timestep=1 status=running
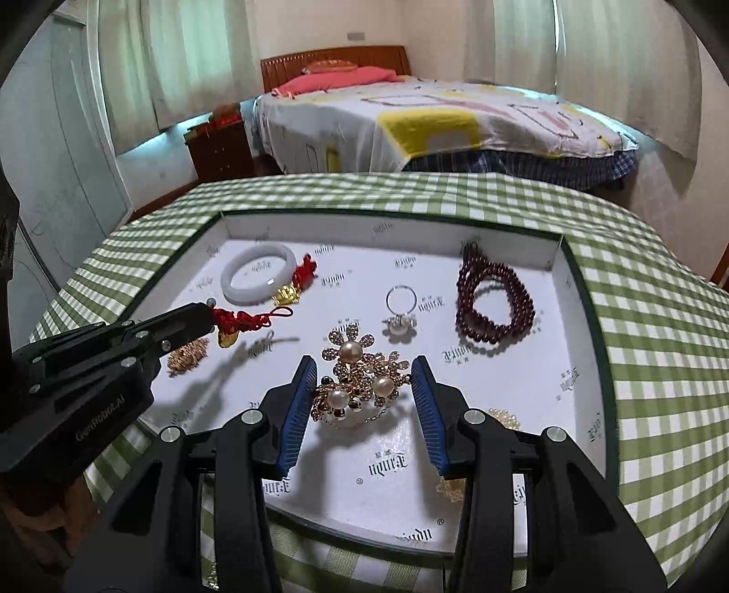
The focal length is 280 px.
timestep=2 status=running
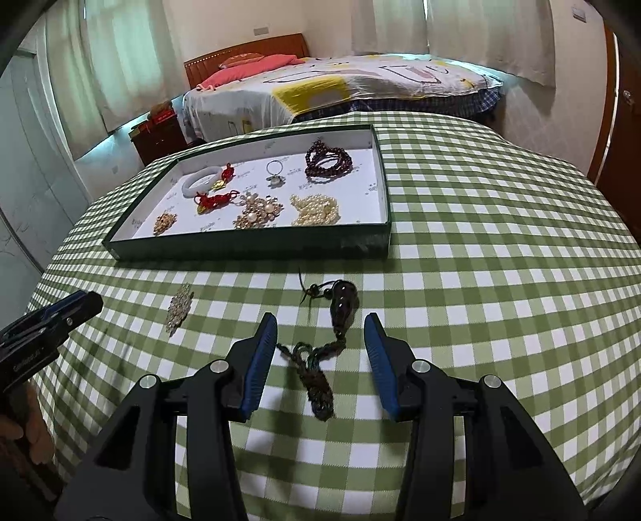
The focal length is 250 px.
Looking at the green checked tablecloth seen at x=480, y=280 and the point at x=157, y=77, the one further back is the point at x=157, y=77.
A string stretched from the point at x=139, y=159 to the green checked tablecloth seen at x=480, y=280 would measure 110.1 inches.
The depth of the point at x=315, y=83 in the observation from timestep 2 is 21.1 inches.
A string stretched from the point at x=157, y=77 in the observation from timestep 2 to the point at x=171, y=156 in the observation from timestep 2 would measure 77.3 inches.
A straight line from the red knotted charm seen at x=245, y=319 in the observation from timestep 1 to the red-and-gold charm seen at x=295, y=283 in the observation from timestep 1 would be 2.5 inches long.
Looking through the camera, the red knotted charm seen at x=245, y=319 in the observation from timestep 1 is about 6.0 inches away.
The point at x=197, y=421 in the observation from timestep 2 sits 1.9 inches from the camera.
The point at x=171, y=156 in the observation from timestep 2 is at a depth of 23.3 inches.
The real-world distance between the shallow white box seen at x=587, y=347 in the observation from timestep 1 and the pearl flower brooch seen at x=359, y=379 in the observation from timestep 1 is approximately 5.3 inches.
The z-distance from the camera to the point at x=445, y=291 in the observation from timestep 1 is 7.8 inches.
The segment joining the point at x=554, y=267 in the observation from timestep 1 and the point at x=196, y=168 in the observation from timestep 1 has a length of 88.0 inches.
